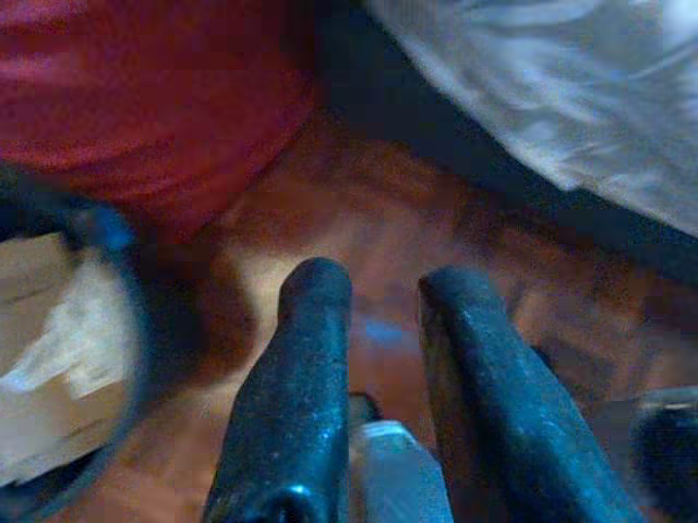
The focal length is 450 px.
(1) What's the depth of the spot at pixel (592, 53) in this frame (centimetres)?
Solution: About 34.8 cm.
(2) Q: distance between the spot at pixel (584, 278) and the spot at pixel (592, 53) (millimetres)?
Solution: About 398 mm.
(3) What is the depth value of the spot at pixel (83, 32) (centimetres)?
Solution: About 28.8 cm.
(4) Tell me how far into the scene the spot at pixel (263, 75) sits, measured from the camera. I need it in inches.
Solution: About 19.2 in.
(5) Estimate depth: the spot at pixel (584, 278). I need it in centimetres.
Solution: About 65.9 cm.
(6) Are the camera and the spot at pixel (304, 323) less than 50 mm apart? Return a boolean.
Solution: False
